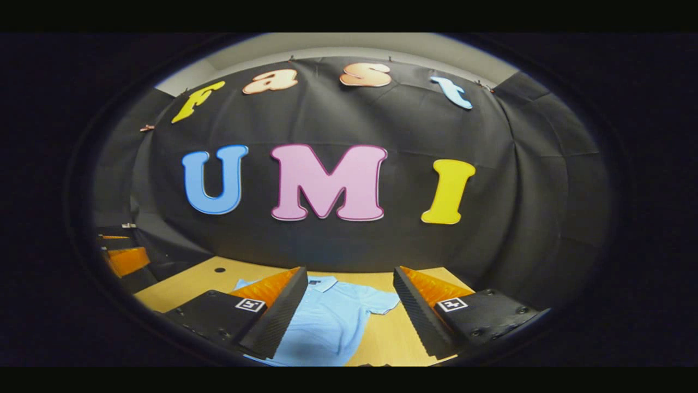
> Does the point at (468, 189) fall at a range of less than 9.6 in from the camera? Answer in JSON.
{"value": false}
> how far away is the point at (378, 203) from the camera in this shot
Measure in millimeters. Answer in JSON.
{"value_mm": 548}
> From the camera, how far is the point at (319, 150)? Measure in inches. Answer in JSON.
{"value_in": 18.9}
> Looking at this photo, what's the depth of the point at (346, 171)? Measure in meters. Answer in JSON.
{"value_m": 0.506}
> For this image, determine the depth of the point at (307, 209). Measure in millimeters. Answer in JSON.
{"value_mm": 538}
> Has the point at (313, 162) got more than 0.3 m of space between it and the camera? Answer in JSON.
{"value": true}
